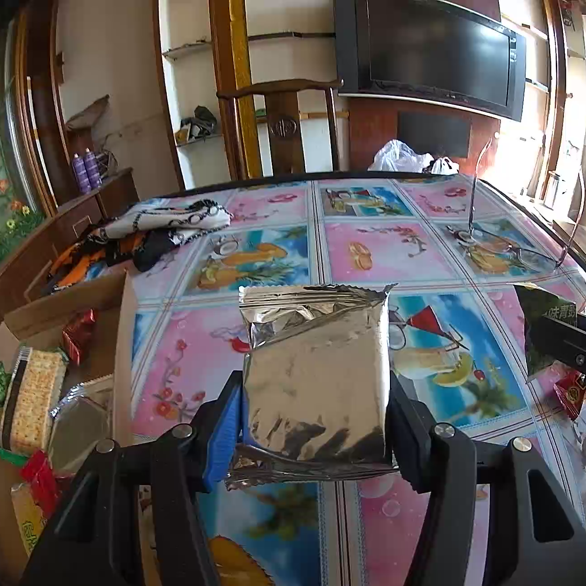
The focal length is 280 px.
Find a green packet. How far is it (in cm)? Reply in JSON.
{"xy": [538, 302], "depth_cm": 11.6}
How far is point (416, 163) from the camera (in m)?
1.164
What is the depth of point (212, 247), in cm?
31.8
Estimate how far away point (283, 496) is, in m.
0.121
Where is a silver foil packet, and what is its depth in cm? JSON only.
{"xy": [315, 363], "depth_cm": 10.3}
